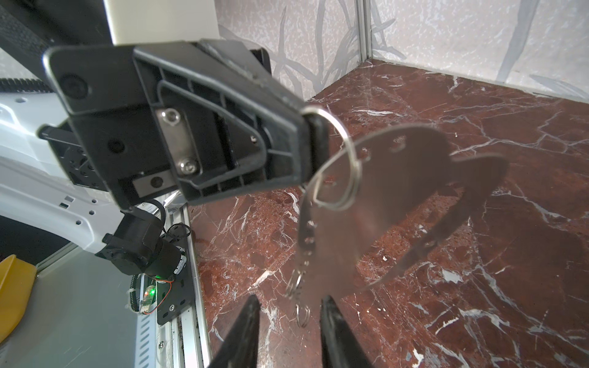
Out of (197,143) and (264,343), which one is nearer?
(197,143)

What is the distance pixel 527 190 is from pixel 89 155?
0.473m

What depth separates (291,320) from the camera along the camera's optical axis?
300 mm

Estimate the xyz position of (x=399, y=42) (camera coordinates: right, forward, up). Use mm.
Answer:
(331, 609, 393)

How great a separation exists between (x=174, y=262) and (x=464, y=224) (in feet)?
1.615

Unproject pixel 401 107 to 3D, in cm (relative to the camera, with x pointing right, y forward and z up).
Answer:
(27.1, 48.9, 17.3)

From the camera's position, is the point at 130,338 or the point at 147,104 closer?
the point at 147,104

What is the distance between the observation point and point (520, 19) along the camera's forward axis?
0.385 meters

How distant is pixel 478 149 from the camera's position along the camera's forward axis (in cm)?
35.8

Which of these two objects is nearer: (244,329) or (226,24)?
(244,329)

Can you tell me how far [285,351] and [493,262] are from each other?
28.8cm

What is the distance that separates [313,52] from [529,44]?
480 millimetres

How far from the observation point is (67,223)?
0.915 ft

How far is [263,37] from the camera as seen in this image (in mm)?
577

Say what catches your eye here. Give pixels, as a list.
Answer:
- keyring (408, 166)
- wire split ring (351, 159)

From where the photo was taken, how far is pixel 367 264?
12.20 inches

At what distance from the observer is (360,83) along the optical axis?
0.614 metres

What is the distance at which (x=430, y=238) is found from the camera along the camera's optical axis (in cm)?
30.0
